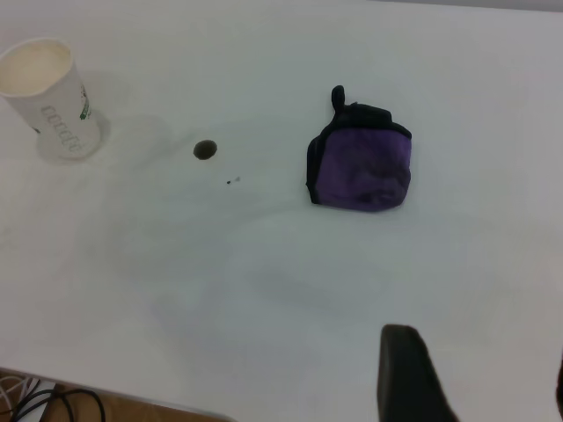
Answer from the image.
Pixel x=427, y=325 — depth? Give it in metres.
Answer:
From the lens, pixel x=427, y=325 is about 0.491 metres away.
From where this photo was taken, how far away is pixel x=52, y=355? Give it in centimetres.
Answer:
Pixel x=52, y=355 has a depth from the camera of 50.8 centimetres.
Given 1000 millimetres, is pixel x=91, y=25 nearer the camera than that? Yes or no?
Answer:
Yes
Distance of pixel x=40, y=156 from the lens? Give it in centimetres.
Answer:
Measured from the camera, pixel x=40, y=156 is 64.9 centimetres away.
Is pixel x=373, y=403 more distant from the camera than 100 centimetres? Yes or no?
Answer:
No
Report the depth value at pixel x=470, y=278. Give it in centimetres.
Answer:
The depth of pixel x=470, y=278 is 51.3 centimetres.
